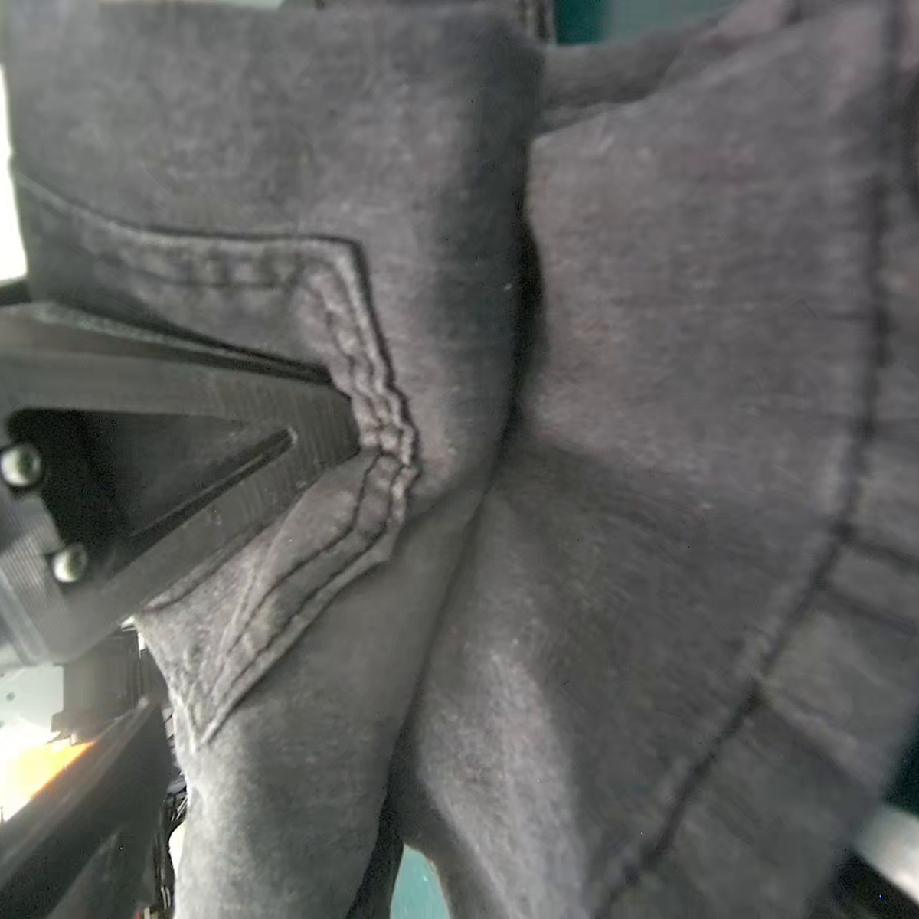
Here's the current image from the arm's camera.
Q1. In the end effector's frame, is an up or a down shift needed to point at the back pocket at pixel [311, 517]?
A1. up

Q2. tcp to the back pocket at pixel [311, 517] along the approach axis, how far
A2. 2.6 cm

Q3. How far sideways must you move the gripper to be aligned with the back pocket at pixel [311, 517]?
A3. left by 1.7 cm

